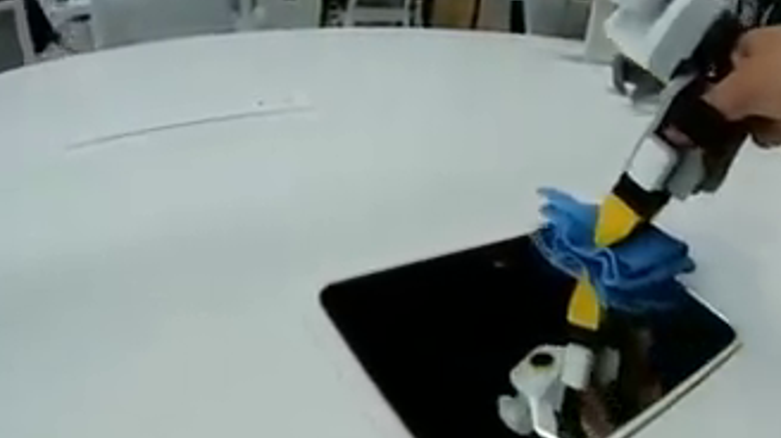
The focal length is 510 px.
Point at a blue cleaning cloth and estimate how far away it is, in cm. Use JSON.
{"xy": [636, 272], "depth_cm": 32.0}
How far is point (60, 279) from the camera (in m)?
0.261
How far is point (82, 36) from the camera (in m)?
1.747
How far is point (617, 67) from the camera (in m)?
0.898
